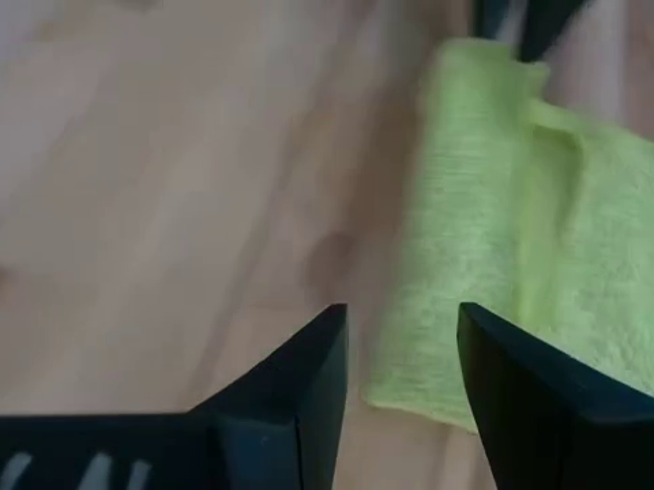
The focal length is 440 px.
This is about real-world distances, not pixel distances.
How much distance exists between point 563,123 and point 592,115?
19 mm

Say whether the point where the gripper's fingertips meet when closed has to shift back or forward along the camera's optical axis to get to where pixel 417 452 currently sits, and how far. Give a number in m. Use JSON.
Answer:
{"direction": "forward", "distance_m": 0.030}

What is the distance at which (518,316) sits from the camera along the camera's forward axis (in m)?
0.152

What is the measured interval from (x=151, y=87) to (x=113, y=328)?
103mm

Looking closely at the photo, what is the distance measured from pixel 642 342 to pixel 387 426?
104 millimetres

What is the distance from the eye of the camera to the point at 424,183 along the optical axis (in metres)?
0.172

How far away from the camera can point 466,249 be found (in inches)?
6.05

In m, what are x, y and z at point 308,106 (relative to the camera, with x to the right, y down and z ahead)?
(-0.008, -0.060, 0.195)

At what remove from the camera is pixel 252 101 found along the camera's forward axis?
193 mm

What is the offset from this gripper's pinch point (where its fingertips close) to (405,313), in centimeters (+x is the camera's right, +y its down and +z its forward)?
(0.7, 0.4, 4.0)

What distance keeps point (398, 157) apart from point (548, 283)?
79mm

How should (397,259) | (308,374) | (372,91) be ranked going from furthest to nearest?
(372,91), (397,259), (308,374)

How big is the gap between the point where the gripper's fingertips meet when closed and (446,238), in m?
0.057

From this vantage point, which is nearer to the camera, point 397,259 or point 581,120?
point 397,259

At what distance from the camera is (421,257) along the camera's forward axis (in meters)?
0.155

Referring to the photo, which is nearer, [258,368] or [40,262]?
[258,368]

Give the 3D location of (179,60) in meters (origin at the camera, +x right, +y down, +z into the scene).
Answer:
(-0.064, -0.081, 0.200)

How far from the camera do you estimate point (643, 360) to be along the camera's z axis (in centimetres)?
15.5

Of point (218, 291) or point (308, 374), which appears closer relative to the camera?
point (308, 374)

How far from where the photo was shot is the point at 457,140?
0.179m

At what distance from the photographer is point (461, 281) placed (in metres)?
0.149

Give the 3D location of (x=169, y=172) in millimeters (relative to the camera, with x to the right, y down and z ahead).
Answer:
(-60, -28, 175)

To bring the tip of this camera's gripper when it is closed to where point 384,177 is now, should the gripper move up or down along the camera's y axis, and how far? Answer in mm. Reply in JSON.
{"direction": "up", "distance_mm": 47}

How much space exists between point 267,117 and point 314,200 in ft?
0.146

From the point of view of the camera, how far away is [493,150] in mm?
178

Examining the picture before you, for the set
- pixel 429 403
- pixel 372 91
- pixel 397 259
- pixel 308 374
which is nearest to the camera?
pixel 308 374

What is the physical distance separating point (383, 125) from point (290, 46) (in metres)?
0.060
